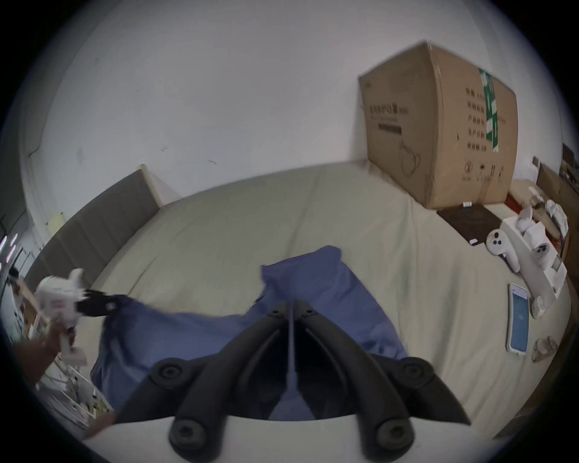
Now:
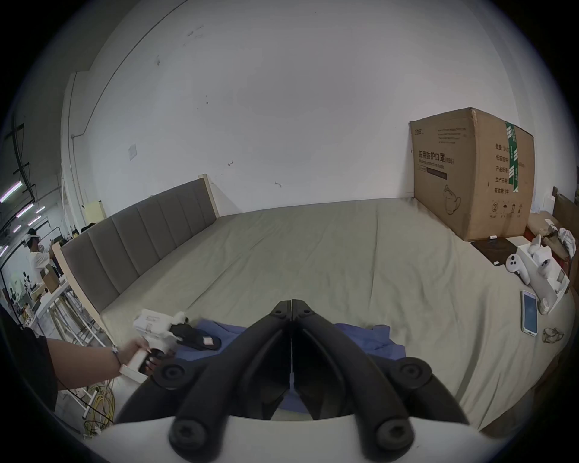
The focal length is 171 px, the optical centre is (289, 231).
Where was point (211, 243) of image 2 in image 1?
[145, 239]
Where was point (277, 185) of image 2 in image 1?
[212, 162]
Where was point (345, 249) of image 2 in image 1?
[261, 231]
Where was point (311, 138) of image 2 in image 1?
[241, 105]
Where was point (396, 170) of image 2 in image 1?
[344, 130]
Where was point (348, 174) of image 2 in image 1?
[286, 140]
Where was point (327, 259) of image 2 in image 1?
[237, 246]
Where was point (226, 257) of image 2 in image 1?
[151, 253]
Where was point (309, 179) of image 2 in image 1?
[244, 151]
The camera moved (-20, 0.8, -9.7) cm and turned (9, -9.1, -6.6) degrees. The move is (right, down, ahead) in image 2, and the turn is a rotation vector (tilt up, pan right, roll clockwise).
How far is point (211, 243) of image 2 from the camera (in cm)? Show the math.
In image 1: (145, 239)
Lens distortion: too large to triangulate
Depth ~ 86.7 cm
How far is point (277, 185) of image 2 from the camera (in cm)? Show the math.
In image 1: (212, 162)
Lens distortion: too large to triangulate
Depth ~ 116.8 cm
